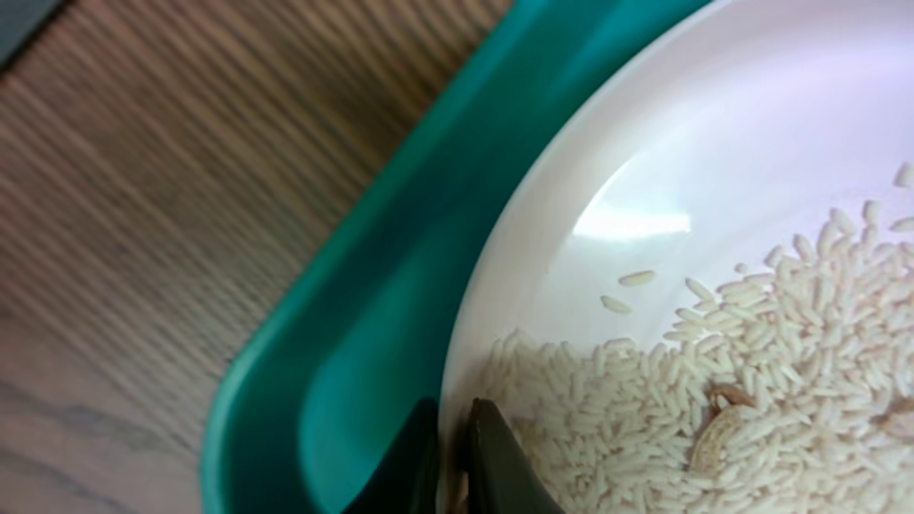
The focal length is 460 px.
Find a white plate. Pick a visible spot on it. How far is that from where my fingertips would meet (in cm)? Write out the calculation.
Where the fingertips would meet: at (452, 425), depth ≈ 9.5 cm
White plate: at (744, 133), depth ≈ 8.4 cm
Forward = object depth − fingertip depth = 8.4 − 9.5 = -1.1 cm
Right of the fingertips ≈ 5.4 cm
Down from the fingertips ≈ -5.7 cm
Distance = √(forward² + right² + down²) = √((-1.1)² + 5.4² + (-5.7)²) = 7.9 cm
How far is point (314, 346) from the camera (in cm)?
9.8
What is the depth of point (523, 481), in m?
0.062
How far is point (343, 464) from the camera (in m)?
0.106
